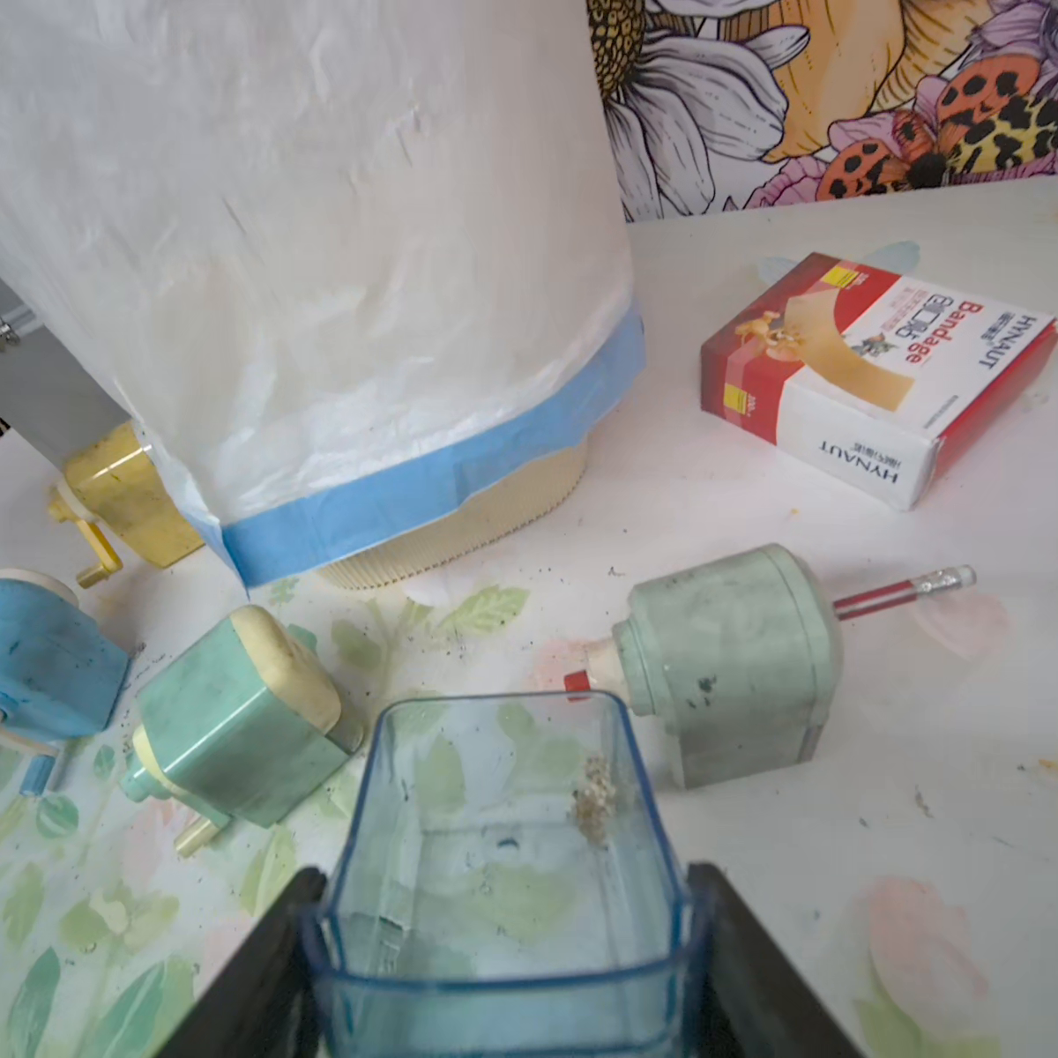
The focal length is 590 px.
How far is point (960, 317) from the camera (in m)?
0.302
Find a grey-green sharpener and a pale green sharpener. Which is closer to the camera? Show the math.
Grey-green sharpener: pixel (723, 655), depth ≈ 19.1 cm
Pale green sharpener: pixel (247, 733), depth ≈ 24.3 cm
Comparison: 19.1 < 24.3
Closer: grey-green sharpener
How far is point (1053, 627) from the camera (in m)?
0.249
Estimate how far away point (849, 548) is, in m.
0.294
